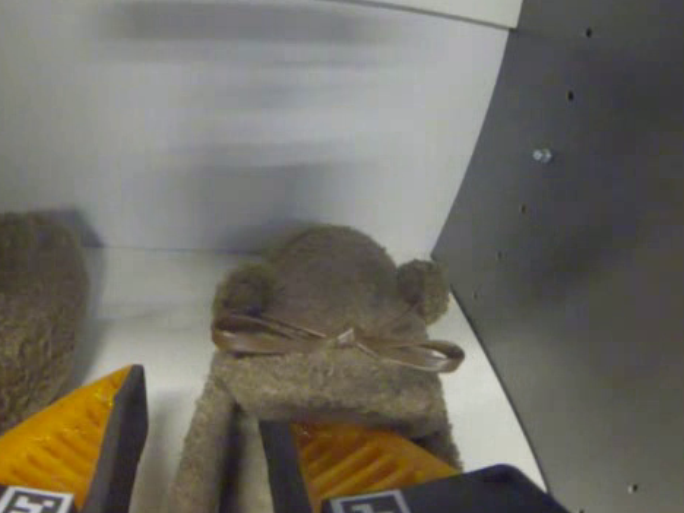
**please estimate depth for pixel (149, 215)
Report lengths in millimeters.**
230

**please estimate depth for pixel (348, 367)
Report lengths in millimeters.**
131

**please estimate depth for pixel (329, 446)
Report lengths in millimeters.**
105

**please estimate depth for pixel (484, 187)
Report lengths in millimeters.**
239

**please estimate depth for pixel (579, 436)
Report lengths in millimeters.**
164

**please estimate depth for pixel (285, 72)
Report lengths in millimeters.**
191

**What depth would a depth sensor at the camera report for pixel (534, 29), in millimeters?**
184

